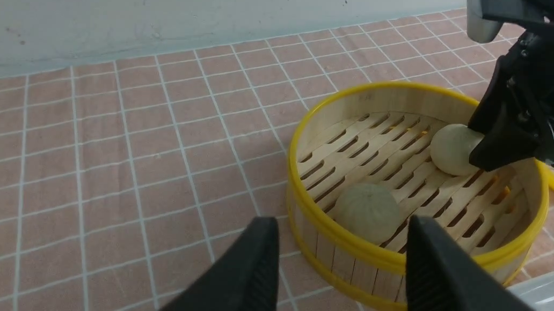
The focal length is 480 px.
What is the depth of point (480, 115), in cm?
42.8
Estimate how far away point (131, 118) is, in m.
0.53
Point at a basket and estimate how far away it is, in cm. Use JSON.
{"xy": [363, 134], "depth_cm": 49.7}
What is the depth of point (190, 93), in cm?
57.1
